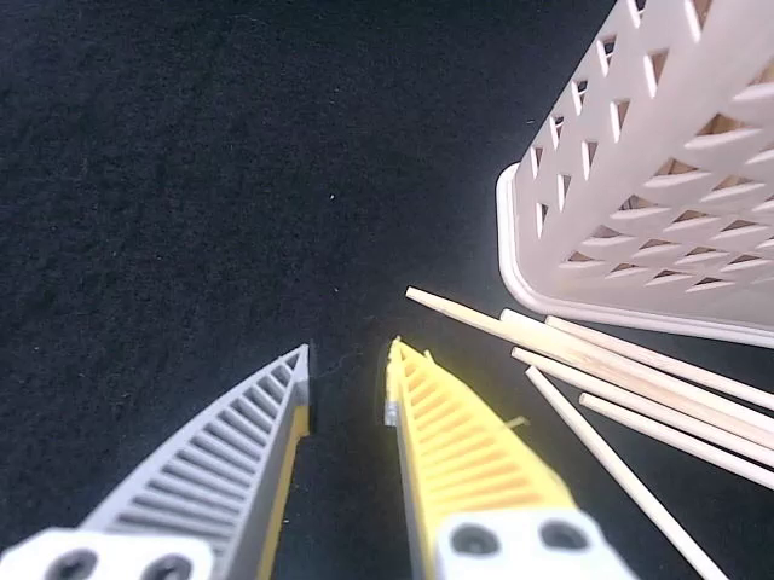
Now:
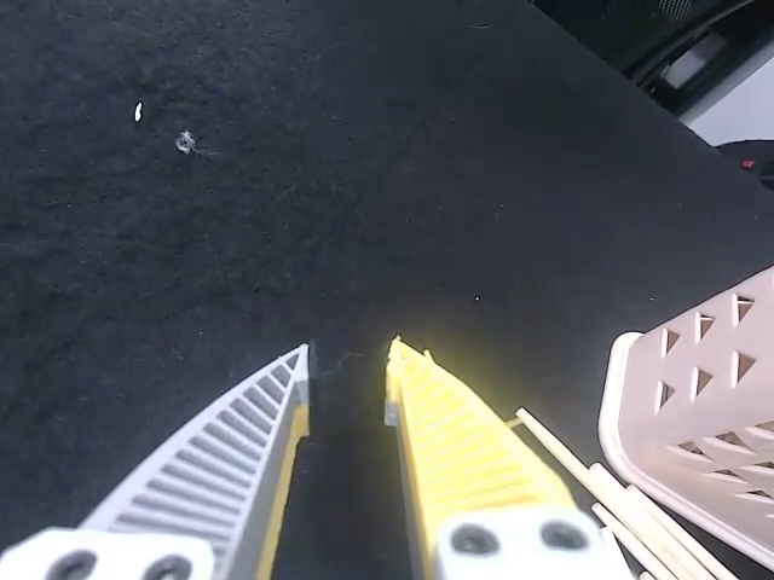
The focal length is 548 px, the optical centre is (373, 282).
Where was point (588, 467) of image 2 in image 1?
[499, 317]
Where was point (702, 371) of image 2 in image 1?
[564, 176]
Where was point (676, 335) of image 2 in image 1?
[540, 149]
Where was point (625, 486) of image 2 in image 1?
[542, 320]
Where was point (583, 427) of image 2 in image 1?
[484, 281]
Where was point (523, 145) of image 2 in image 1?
[341, 17]
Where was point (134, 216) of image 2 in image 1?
out of view
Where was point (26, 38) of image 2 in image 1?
out of view
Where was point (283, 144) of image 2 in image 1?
[65, 118]
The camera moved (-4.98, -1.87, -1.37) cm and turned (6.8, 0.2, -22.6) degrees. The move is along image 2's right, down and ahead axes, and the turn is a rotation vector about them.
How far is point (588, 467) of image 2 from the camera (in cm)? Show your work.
Same point in image 1: (499, 317)
Lens distortion: small
Corrected for the turn = (499, 317) rotated by (-6.8, -0.2, 22.6) degrees = (463, 428)
Shift in x = 463 − 588 = -125 px
Pixels from centre = 463 − 373 = 90 px
Depth = (focal length × move right − pixels from centre × move ahead) / shift = (548 × (-4.98) − 90 × (-1.37)) / (-125) = (-2729.04 − (-123.3)) / (-125) = -2605.74 / (-125) = 20.8 cm
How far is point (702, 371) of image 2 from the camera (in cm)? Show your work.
Same point in image 1: (564, 176)
Lens distortion: small
Corrected for the turn = (564, 176) rotated by (-6.8, -0.2, 22.6) degrees = (574, 321)
Shift in x = 574 − 702 = -128 px
Pixels from centre = 574 − 373 = 201 px
Depth = (focal length × move right − pixels from centre × move ahead) / shift = (548 × (-4.98) − 201 × (-1.37)) / (-128) = (-2729.04 − (-275.37)) / (-128) = -2453.67 / (-128) = 19.2 cm
